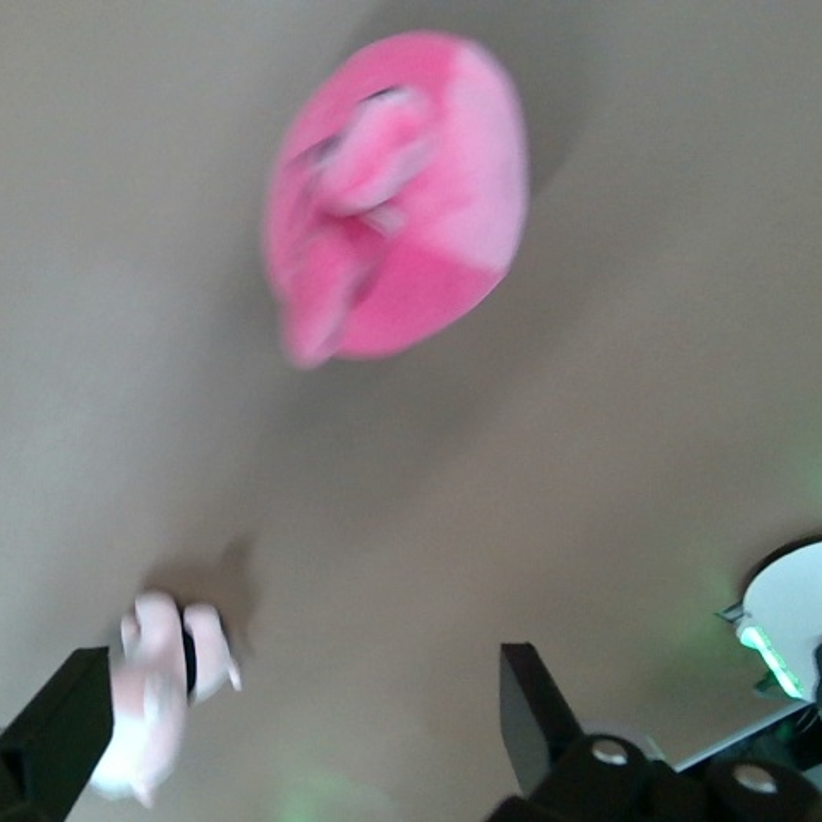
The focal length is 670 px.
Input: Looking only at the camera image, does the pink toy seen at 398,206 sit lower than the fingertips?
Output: No
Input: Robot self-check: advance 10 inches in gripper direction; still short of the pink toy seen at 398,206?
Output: No
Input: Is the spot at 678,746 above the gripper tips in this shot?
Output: No
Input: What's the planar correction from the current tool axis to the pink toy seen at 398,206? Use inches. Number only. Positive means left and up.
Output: -1.5, 5.7
